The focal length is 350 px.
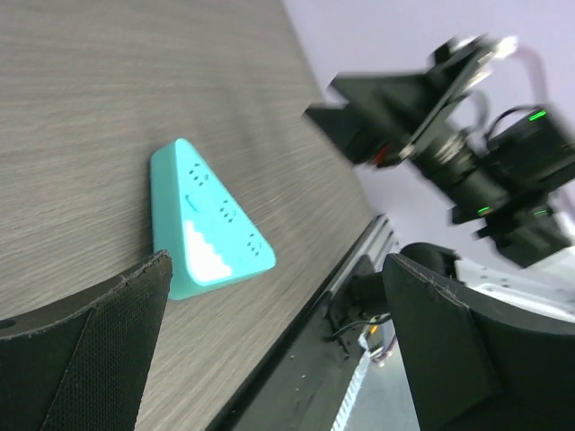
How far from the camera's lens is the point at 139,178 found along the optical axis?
0.957 feet

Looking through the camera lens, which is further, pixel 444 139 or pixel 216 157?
pixel 216 157

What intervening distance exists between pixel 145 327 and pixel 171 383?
0.541ft

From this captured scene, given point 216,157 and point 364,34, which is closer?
point 216,157

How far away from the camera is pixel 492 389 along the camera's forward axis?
0.076m

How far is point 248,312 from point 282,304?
0.059m

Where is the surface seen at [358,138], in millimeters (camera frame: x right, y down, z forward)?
(75, -84, 375)

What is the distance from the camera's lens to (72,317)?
8.1 cm

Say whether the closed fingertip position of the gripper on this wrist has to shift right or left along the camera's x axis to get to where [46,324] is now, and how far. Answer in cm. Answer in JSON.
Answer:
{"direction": "left", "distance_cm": 4.9}

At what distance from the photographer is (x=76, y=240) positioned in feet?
0.768

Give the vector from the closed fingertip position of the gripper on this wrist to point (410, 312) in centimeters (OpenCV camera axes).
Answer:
(4.5, 1.5, -2.8)

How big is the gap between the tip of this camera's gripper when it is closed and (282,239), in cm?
28.9

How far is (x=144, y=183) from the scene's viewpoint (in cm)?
29.4

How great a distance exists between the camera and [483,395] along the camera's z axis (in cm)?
7.9

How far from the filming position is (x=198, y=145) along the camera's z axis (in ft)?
1.196

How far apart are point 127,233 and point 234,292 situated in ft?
0.390

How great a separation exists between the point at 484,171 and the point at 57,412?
36.3cm

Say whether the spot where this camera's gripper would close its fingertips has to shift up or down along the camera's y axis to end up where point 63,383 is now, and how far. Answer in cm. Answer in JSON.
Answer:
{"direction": "down", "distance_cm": 1.7}

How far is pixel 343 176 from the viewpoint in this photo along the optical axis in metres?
0.680

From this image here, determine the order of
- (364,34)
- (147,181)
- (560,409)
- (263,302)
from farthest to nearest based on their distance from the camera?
1. (364,34)
2. (263,302)
3. (147,181)
4. (560,409)

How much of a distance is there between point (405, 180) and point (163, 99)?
1.843 ft

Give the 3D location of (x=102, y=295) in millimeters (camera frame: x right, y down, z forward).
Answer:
(-51, 22, 96)

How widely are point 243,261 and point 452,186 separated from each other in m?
0.216

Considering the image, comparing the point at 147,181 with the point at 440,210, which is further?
the point at 440,210

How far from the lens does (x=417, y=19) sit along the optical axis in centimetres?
64.7

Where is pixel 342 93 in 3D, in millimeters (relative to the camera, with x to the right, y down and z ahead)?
(43, -99, 281)

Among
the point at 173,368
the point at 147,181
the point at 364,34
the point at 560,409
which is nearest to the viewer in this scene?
the point at 560,409
